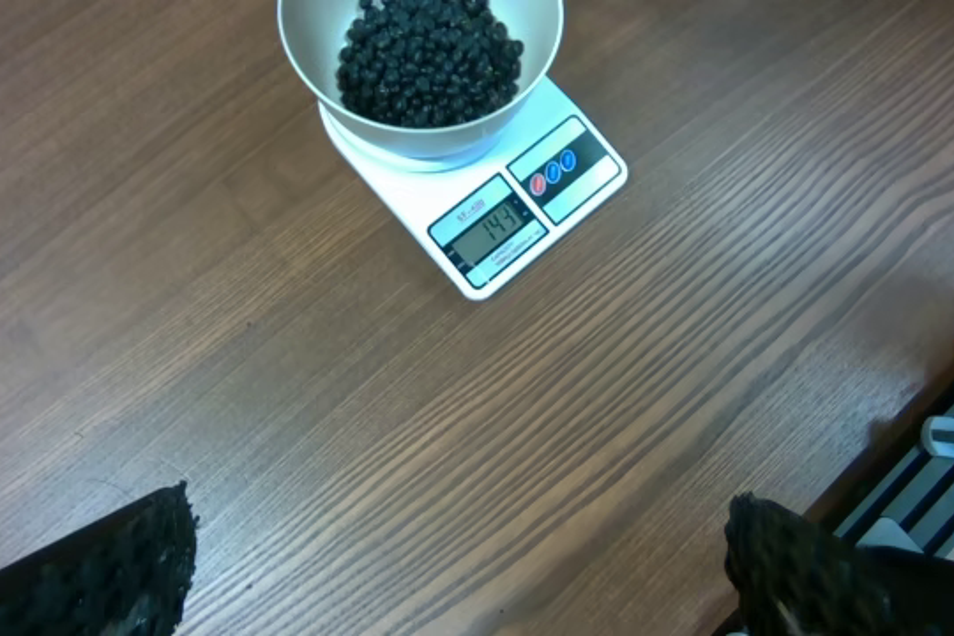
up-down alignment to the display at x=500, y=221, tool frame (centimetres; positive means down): +4.2
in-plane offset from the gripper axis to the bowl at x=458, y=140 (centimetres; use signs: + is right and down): (-0.9, -1.8)
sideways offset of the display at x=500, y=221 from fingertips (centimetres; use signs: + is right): +1.8
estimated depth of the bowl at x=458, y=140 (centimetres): 33.9
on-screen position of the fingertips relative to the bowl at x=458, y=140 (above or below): below
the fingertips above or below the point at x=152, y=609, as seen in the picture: above
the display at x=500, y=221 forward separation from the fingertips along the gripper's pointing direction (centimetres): 31.4
